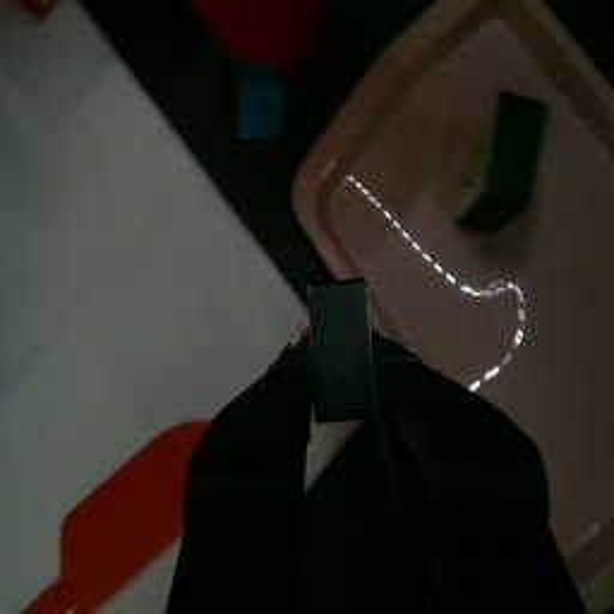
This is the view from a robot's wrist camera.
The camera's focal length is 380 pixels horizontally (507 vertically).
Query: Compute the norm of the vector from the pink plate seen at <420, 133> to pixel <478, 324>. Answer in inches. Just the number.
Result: 3.1
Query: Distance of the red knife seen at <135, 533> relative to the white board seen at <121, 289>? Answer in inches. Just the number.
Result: 3.7
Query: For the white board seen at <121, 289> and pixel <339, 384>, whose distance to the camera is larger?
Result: white board seen at <121, 289>
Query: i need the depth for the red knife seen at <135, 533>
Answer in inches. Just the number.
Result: 7.4
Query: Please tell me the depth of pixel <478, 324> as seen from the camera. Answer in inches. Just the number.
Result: 7.3
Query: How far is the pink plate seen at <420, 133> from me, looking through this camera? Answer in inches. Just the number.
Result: 7.6
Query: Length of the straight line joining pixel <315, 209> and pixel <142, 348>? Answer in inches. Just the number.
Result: 4.1
